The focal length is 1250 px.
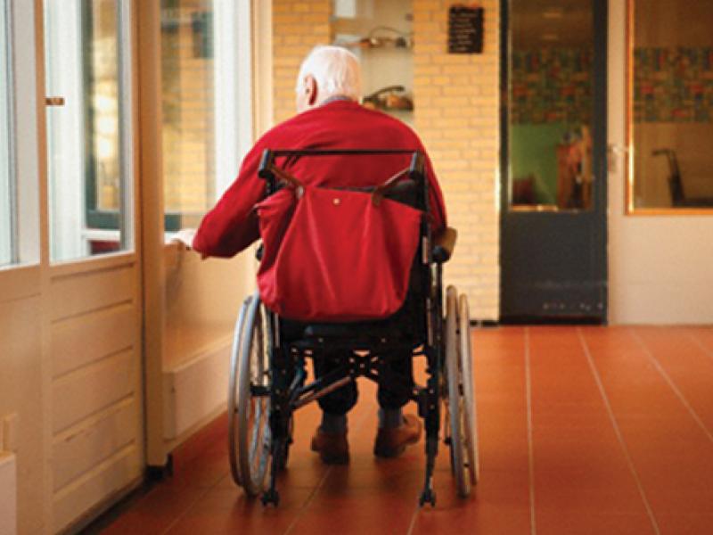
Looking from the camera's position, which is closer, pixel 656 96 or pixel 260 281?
pixel 260 281

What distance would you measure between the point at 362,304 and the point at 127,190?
0.87 metres

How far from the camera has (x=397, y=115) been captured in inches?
312

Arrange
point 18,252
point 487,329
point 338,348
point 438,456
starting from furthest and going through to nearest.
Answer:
point 487,329 > point 438,456 > point 338,348 > point 18,252

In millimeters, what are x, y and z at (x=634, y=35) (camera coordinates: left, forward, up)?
(-1730, 7785, 1447)

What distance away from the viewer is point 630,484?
3611mm

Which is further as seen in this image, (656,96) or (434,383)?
(656,96)

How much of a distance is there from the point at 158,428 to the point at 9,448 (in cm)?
108

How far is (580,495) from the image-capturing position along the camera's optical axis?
11.4ft

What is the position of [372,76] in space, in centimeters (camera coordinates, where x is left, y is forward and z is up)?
(-10, 784, 120)

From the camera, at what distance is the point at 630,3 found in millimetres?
7766

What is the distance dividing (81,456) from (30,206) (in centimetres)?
71

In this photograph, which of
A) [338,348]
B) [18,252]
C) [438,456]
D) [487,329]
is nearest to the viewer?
[18,252]

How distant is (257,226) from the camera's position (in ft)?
11.2

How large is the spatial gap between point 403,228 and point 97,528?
3.61ft

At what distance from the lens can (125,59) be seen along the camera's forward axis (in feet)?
11.7

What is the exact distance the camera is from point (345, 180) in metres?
3.36

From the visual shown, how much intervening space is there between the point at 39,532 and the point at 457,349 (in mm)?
1190

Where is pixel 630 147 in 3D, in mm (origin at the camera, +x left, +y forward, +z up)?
(-1720, 7840, 752)

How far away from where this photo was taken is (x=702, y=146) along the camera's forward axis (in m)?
7.79

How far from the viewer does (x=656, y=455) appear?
13.2 ft

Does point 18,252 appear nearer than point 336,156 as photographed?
Yes

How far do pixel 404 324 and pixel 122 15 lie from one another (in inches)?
47.0
